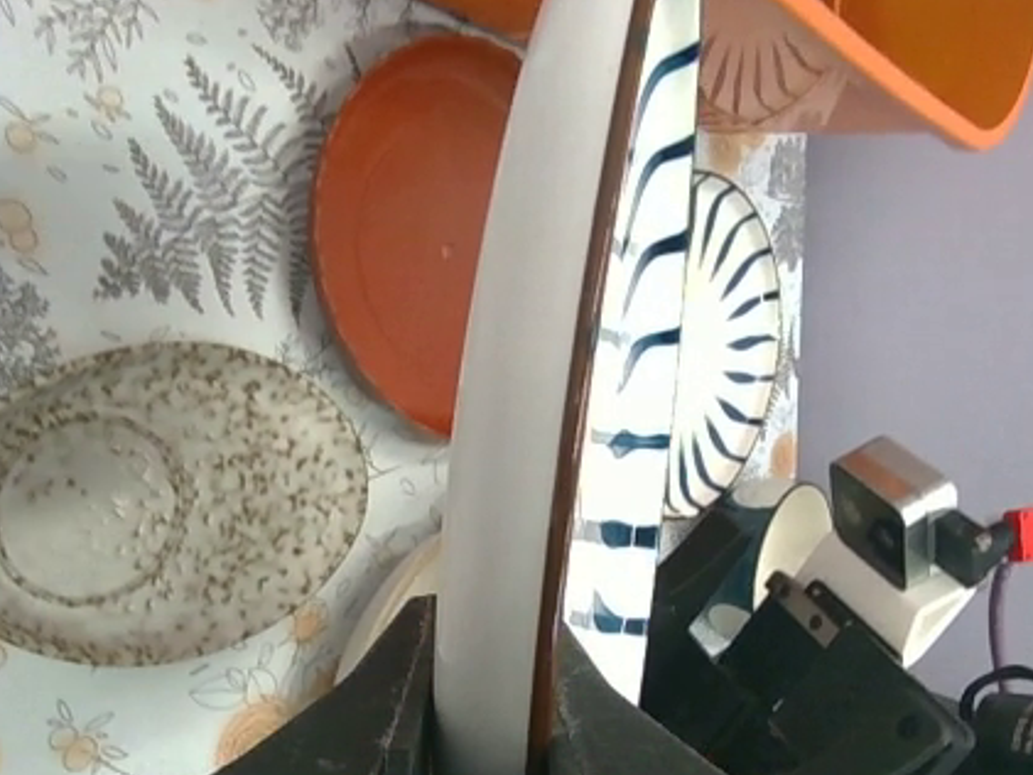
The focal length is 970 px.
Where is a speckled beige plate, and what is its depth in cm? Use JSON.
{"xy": [155, 499], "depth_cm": 34.2}
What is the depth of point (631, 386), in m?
0.184
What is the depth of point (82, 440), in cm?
31.8
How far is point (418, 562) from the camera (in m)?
0.402
